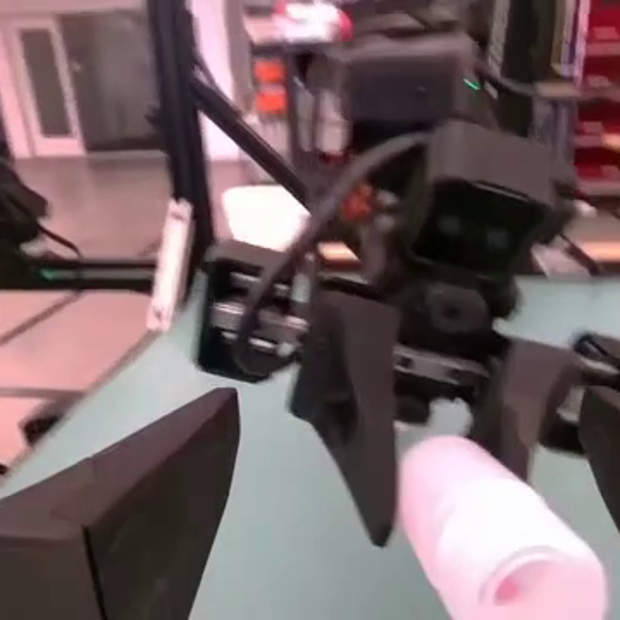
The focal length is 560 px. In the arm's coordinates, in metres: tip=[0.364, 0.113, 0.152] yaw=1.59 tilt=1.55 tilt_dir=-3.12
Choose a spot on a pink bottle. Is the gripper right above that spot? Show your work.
Pink bottle: pixel (512, 567)
Spot straight below the gripper: (412, 554)
Error right in the picture: about 0.017 m
Error up in the picture: about -0.016 m
Picture right, in the arm's axes = (cos(yaw), sin(yaw)) = (cos(1.59), sin(1.59)) = (-0.019, 1.000)
Picture up, in the arm's axes = (-sin(yaw), cos(yaw)) = (-1.000, -0.019)
Move = error right * picture right + error up * picture up = 0.017 * (-0.019, 1.000) + (-0.016) * (-1.000, -0.019) = (0.016, 0.017) m
Goal = tip + move = (0.364, 0.113) + (0.016, 0.017) = (0.380, 0.130) m
Distance to move = sqrt(0.016^2 + 0.017^2) = 0.023 m
Lined up (within 0.02 m)? 0.023 >= 0.02, so no
